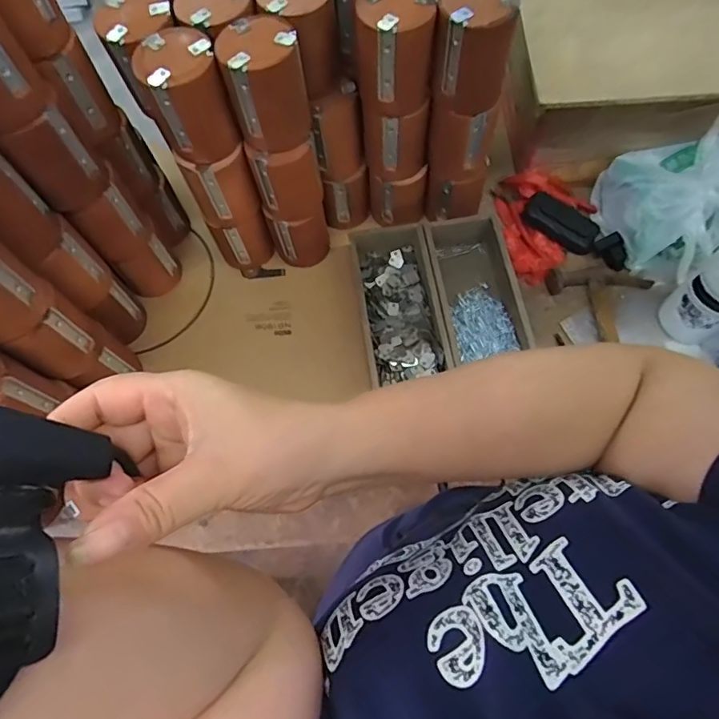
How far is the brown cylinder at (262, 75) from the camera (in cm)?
52.5
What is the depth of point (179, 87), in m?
0.488
